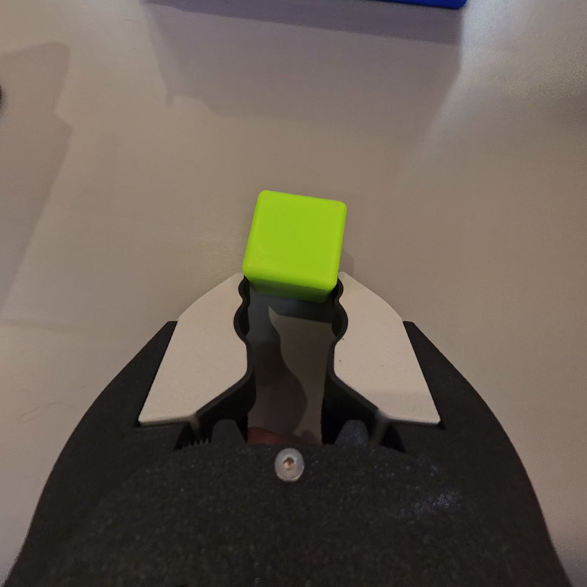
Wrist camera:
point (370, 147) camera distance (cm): 16
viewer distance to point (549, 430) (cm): 13
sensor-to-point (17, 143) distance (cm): 17
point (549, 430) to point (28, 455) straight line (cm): 27
